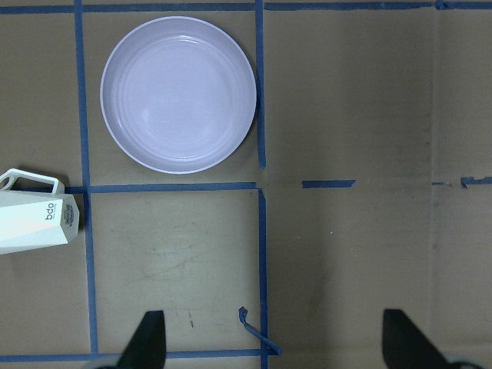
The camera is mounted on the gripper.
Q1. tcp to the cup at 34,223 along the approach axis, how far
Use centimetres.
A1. Approximately 26.3 centimetres

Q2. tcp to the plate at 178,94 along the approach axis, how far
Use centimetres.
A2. Approximately 33.4 centimetres

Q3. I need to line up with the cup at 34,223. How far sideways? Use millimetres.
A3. Left 267 millimetres

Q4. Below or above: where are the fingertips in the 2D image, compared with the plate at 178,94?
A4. Below

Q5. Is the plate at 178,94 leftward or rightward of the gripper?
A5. Left

